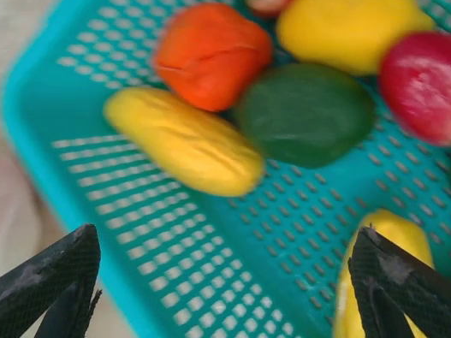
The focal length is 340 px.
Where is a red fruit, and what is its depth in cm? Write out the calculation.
Position in the image: (440, 79)
Opposite edges: (439, 33), (439, 145)
Span in pixels = 145 − 33 = 112 px
Real span ≈ 6.2 cm
Depth = focal length × real span ÷ span in pixels = 340 × 6.2 ÷ 112 = 18.8 cm
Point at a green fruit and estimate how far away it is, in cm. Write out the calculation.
Position in the image: (305, 115)
Opposite edges: (265, 154), (346, 74)
Span in pixels = √((346 − 265)² + (154 − 74)²) = 114 px
Real span ≈ 6.7 cm
Depth = focal length × real span ÷ span in pixels = 340 × 6.7 ÷ 114 = 20.0 cm
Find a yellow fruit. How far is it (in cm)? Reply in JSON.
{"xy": [347, 19], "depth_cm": 19.1}
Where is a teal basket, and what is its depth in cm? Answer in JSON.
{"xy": [198, 264], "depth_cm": 21.1}
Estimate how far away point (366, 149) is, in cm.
23.6
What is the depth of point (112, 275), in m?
0.172
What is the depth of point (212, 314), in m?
0.191
